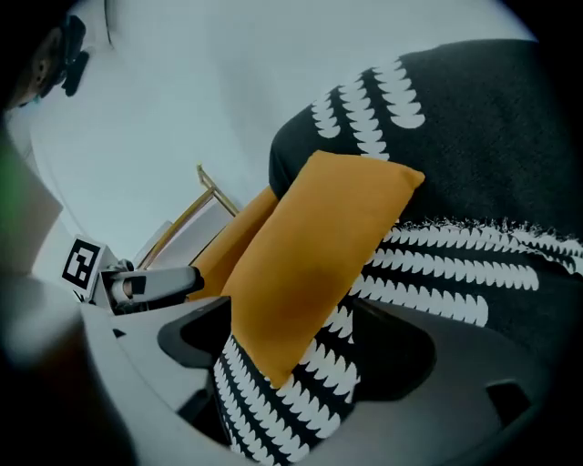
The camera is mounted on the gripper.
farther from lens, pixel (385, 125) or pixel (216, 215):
pixel (216, 215)
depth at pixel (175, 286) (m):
0.120
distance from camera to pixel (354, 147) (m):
0.211
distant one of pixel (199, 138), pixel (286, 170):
pixel (199, 138)
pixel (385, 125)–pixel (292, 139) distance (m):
0.210
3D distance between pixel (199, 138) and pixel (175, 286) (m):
0.944
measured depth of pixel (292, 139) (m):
0.301
